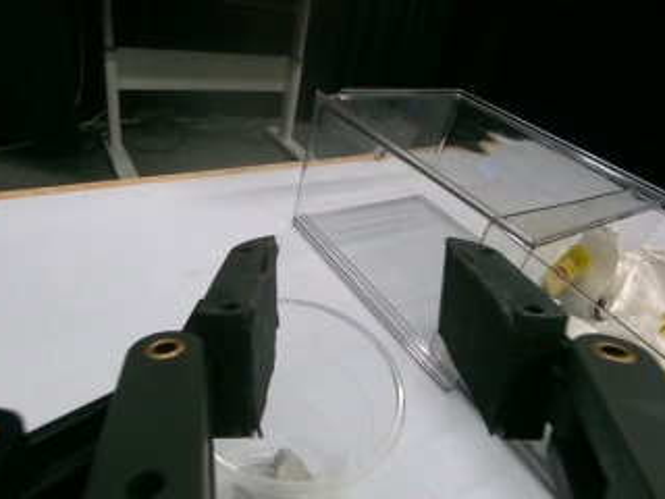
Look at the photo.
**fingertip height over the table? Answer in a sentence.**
To bring its tips level with the table, the hand must descend 5.4 inches.

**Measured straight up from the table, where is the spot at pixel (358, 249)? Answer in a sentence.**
Measured up from the table, the spot at pixel (358, 249) is at 1.2 inches.

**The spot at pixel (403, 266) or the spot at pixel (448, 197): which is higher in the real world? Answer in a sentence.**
Of the spot at pixel (403, 266) and the spot at pixel (448, 197), the spot at pixel (448, 197) is higher.

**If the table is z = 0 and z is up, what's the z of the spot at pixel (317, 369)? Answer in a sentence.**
Relative to the table, the height of the spot at pixel (317, 369) is 0.0 inches.

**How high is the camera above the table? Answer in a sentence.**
The camera is 8.2 inches above the table.

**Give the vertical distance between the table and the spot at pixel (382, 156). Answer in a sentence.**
Relative to the table, the height of the spot at pixel (382, 156) is 3.9 inches.

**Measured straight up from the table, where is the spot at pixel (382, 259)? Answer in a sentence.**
Measured up from the table, the spot at pixel (382, 259) is at 1.6 inches.

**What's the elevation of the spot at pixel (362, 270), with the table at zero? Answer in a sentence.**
Measured up from the table, the spot at pixel (362, 270) is at 0.8 inches.

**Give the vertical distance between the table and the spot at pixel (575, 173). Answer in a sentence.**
Measured up from the table, the spot at pixel (575, 173) is at 3.8 inches.

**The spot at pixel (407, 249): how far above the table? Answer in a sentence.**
Relative to the table, the height of the spot at pixel (407, 249) is 2.3 inches.

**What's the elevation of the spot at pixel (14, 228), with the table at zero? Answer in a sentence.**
Relative to the table, the height of the spot at pixel (14, 228) is 0.0 inches.

